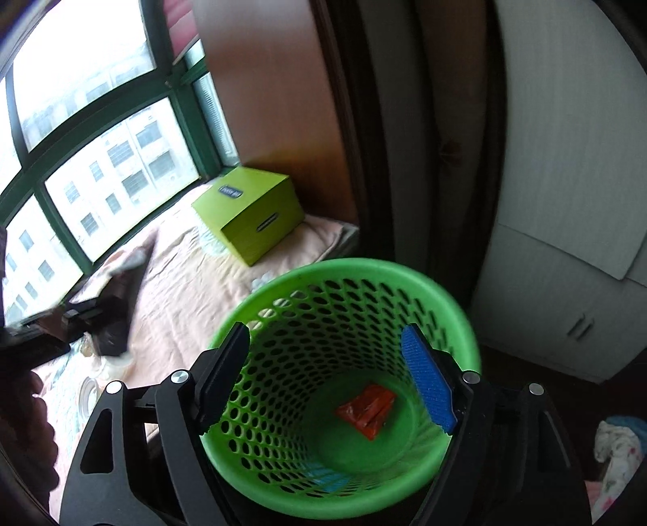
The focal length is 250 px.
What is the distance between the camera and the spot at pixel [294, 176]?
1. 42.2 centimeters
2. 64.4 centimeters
1
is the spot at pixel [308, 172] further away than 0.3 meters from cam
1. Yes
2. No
1
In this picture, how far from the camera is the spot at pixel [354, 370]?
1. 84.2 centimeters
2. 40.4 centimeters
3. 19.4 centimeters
2
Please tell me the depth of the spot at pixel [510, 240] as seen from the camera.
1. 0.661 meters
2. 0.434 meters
2
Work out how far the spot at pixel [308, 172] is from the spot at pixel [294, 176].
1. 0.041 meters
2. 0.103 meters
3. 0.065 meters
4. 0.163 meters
1
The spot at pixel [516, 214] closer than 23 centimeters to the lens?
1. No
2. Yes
1
